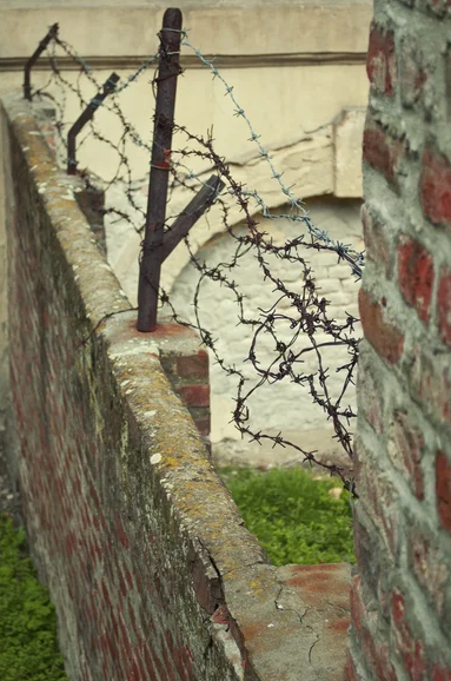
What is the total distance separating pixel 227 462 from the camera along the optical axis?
8.26 m

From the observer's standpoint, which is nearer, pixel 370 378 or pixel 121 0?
pixel 370 378

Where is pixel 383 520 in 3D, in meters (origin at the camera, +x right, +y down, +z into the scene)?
(0.23, 0.27, 1.70)

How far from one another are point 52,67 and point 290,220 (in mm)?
2027

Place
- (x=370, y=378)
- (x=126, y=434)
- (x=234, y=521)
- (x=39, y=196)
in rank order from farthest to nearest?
(x=39, y=196), (x=126, y=434), (x=234, y=521), (x=370, y=378)

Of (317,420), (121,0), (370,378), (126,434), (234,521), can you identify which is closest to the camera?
(370,378)

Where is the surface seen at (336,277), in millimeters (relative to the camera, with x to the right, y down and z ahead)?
(801, -456, 8242)

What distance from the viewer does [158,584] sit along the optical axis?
3.09 metres

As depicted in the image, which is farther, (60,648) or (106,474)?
(60,648)

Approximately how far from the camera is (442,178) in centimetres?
140

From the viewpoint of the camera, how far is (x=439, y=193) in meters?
1.41

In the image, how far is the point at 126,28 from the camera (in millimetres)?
7057

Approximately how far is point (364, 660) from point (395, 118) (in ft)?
2.84

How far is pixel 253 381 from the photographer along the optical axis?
841cm

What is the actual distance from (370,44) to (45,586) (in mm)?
5315

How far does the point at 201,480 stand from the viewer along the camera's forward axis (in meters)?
3.03

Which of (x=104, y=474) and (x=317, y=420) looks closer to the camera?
(x=104, y=474)

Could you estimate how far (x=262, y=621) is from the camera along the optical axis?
7.74ft

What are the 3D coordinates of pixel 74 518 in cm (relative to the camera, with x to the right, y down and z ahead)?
(-63, 75, 477)

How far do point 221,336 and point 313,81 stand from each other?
1.88 meters

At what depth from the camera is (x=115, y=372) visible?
365 cm

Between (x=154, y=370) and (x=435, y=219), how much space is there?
2295mm

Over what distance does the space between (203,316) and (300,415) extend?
1.08 m
